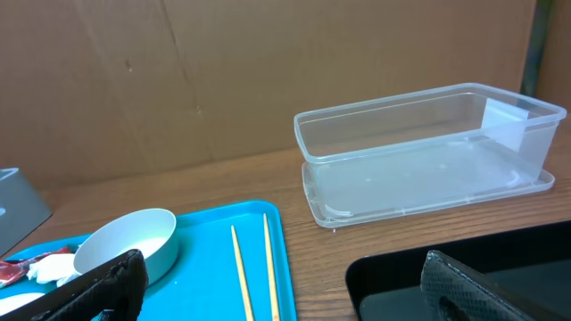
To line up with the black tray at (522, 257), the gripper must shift right.
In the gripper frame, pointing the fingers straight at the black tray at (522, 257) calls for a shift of 0.229 meters right and 0.129 meters down.
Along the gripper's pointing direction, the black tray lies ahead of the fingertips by 0.141 meters.
